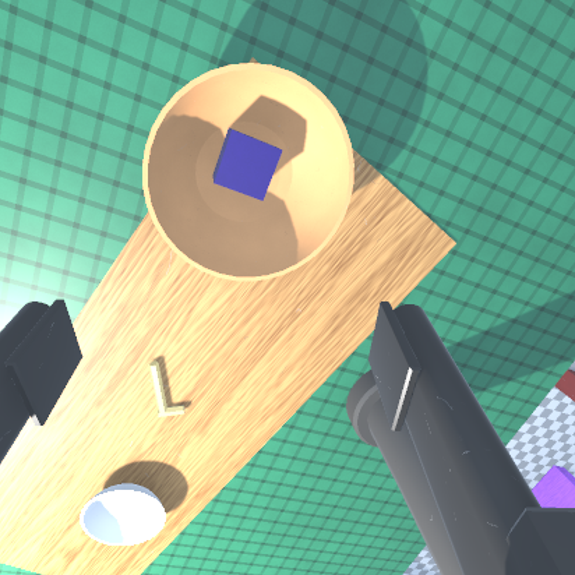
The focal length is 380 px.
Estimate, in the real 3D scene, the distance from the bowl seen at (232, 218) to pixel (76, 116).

The Euclidean distance from the bowl seen at (232, 218) to pixel (76, 116) measures 0.119 meters.

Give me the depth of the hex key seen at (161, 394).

The camera sees the hex key seen at (161, 394) at a depth of 0.320 meters.

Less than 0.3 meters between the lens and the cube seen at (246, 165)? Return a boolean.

True

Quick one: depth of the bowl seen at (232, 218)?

From where the picture was taken, the bowl seen at (232, 218) is about 0.272 meters away.

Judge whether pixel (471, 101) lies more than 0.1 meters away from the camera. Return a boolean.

True

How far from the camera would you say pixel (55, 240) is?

The camera sees pixel (55, 240) at a depth of 0.258 meters.

